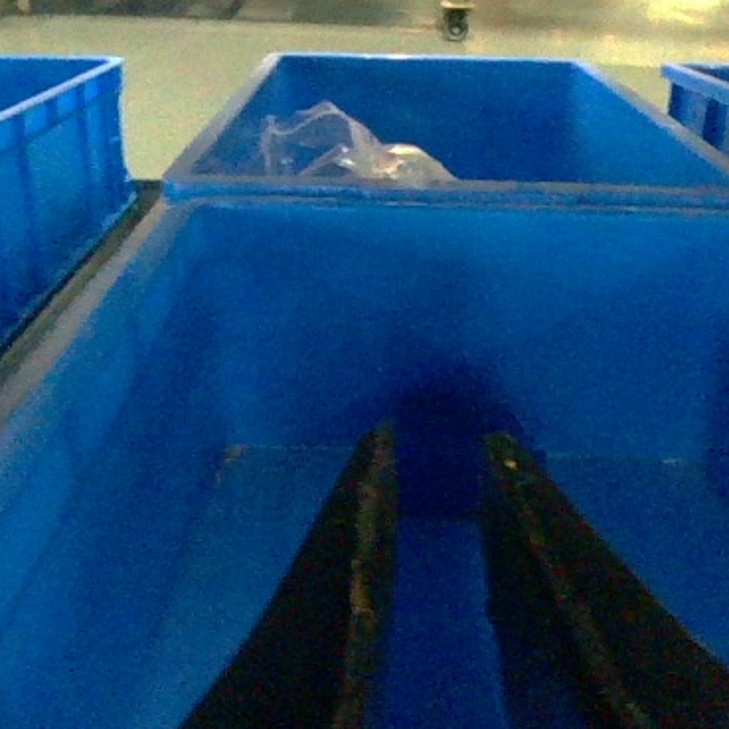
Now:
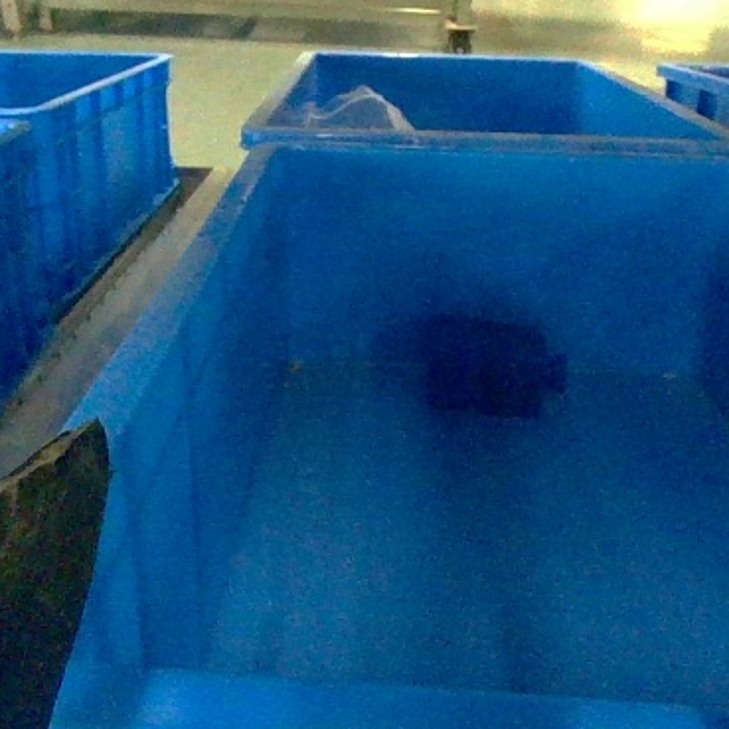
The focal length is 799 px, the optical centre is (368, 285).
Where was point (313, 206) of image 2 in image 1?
[246, 272]
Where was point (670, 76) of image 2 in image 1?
[675, 78]
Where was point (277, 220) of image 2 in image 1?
[201, 293]
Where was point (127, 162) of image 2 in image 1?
[67, 186]
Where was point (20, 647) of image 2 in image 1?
on the gripper
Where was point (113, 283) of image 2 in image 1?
[43, 333]
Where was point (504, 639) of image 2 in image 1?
out of view
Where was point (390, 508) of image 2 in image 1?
hidden
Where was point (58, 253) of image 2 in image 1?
out of view
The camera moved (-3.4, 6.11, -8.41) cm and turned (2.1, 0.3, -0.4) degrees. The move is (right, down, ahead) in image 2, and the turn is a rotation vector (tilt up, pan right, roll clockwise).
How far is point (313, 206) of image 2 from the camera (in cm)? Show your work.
Match in image 1: (246, 272)
Lens distortion: small
Without the rotation = (246, 272) rotated by (-2.1, -0.3, 0.4) degrees = (242, 300)
Shift in y = 300 - 206 = 94 px
Pixels from centre = 300 - 285 = 15 px
Depth = (focal length * move down - pixels from centre * move ahead) / shift = (799 * 6.11 - 15 * (-8.41)) / 94 = (4881.89 - (-126.15)) / 94 = 5008.04 / 94 = 53.3 cm
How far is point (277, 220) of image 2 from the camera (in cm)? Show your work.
Match in image 1: (201, 293)
Lens distortion: small
Without the rotation = (201, 293) rotated by (-2.1, -0.3, 0.4) degrees = (196, 321)
Shift in y = 321 - 220 = 101 px
Pixels from centre = 321 - 285 = 36 px
Depth = (focal length * move down - pixels from centre * move ahead) / shift = (799 * 6.11 - 36 * (-8.41)) / 101 = (4881.89 - (-302.76)) / 101 = 5184.65 / 101 = 51.3 cm
